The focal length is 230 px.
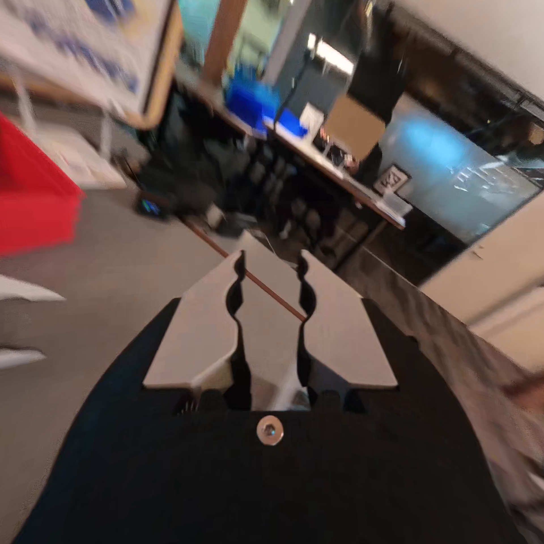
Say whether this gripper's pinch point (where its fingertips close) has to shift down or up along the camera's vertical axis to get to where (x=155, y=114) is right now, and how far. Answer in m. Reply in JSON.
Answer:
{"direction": "up", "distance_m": 0.324}

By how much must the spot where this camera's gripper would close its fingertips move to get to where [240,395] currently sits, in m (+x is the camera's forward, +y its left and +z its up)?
(0.203, 0.049, -0.206)

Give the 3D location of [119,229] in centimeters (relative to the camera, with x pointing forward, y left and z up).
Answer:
(46.7, 31.1, 8.6)

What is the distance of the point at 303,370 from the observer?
0.080m

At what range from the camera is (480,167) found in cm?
293.6

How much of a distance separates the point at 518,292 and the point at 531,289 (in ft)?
0.456

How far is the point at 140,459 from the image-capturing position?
46mm

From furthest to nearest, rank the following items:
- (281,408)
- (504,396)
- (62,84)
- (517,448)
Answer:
(504,396) > (517,448) > (62,84) > (281,408)

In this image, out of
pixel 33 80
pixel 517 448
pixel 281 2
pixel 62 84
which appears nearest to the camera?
pixel 62 84

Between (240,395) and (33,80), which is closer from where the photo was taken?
(240,395)

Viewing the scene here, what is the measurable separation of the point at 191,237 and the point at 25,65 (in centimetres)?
40.2

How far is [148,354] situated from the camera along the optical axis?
71 mm

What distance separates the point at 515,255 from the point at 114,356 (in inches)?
177.64

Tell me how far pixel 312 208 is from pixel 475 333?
3.633 metres

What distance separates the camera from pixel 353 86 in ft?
4.274

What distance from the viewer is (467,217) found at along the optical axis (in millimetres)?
3182

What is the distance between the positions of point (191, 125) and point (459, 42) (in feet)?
10.158

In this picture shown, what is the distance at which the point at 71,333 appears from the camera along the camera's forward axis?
0.301 m

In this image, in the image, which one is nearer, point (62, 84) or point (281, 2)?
point (62, 84)

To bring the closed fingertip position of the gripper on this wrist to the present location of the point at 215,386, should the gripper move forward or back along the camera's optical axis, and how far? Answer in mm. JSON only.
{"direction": "back", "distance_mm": 85}

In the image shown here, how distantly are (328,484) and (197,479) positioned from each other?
25mm

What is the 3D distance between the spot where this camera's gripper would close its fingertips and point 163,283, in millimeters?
347

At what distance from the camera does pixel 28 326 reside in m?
0.284

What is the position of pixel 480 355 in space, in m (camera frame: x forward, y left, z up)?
(3.061, -2.795, -1.123)

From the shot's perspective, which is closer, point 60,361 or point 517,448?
point 60,361

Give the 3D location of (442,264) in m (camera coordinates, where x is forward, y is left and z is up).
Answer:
(3.516, -2.630, 0.116)

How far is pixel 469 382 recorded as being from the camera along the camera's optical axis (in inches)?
93.05
